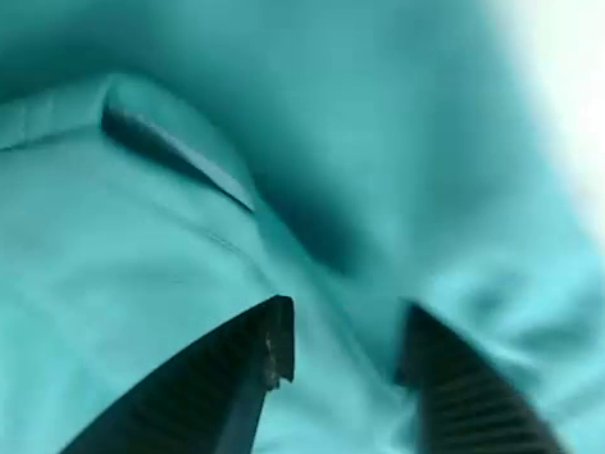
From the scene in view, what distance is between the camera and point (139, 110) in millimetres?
126

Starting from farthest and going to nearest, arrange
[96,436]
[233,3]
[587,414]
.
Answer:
[587,414] > [233,3] > [96,436]

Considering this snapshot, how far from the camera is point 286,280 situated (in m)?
0.137

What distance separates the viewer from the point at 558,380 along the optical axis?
0.458ft

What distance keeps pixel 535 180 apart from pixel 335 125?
0.150ft

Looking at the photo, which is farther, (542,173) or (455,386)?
(542,173)

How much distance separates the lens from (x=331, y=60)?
12.1 centimetres

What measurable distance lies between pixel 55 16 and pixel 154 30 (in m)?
0.021

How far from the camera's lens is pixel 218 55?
0.407 feet

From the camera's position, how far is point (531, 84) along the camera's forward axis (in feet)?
0.388

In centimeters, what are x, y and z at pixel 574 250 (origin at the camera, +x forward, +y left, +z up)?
(13.2, -6.3, -0.5)

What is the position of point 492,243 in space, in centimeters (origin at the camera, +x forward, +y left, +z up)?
(12.9, -4.3, -0.4)

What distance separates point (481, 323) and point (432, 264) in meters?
0.019

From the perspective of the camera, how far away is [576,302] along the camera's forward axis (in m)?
0.134

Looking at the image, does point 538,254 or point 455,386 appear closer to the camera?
point 455,386

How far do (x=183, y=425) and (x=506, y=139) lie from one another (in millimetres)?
86

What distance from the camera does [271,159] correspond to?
13.2 cm

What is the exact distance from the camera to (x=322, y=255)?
0.458 feet

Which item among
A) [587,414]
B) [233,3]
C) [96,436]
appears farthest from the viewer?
[587,414]

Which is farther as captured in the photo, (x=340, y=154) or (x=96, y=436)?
(x=340, y=154)

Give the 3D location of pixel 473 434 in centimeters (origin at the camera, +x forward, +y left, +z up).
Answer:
(8.7, -2.6, -3.2)

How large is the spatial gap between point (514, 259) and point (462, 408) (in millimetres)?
48

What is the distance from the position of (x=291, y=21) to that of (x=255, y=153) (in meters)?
0.030
